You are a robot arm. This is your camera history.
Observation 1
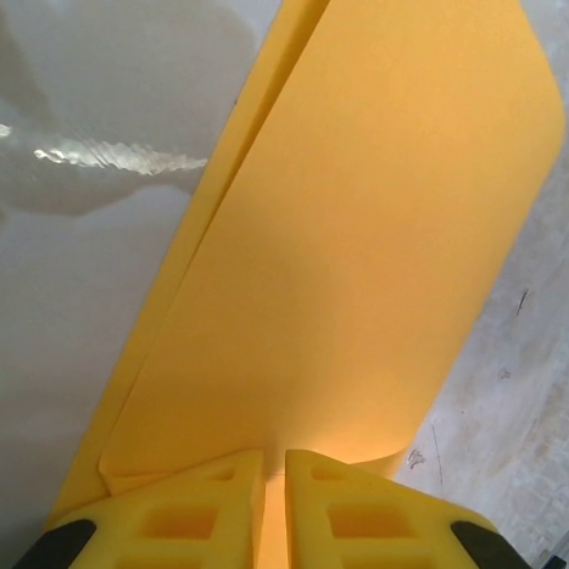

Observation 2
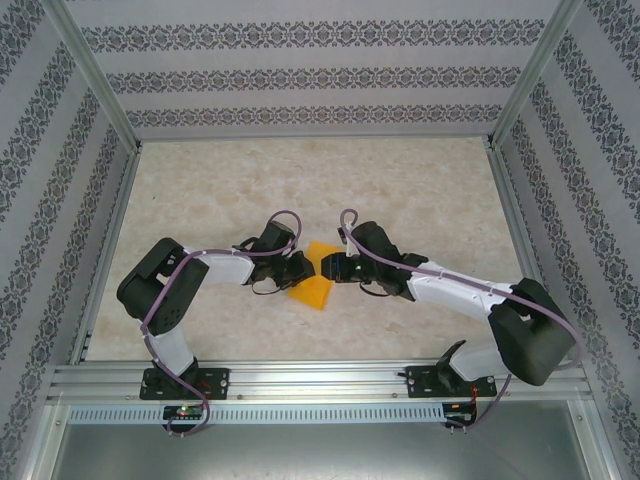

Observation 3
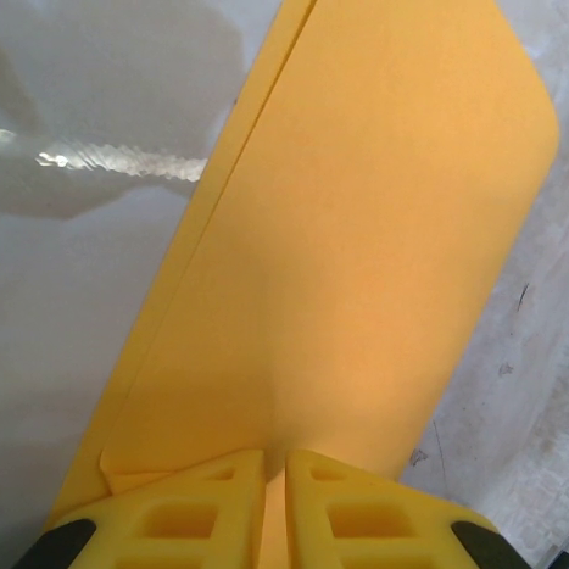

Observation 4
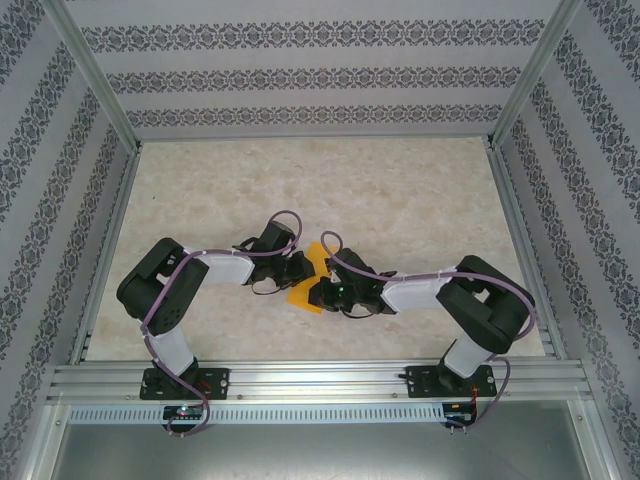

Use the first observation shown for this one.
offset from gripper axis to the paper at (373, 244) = 0.019 metres right, 0.040 metres up
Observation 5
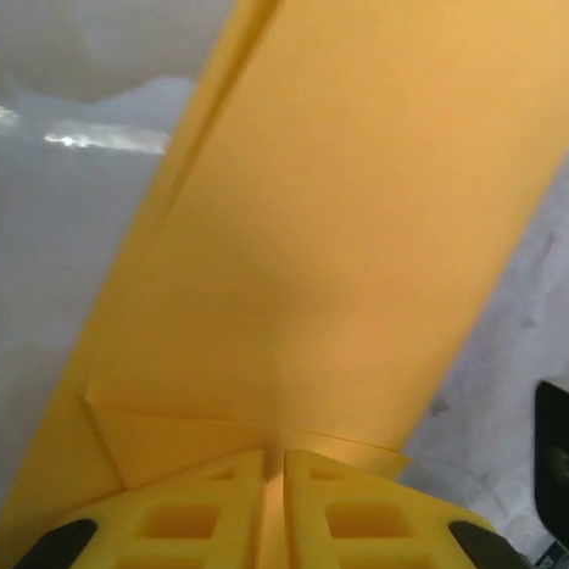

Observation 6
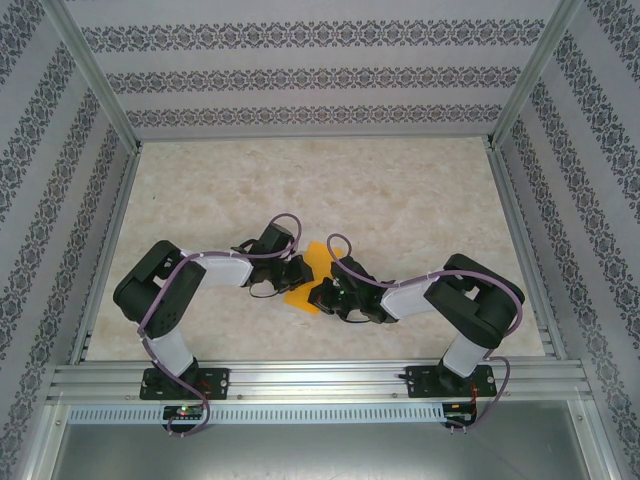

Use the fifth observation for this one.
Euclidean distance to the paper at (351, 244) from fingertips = 0.046 metres
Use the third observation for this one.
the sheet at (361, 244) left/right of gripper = Right
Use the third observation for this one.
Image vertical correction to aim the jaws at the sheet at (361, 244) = Up
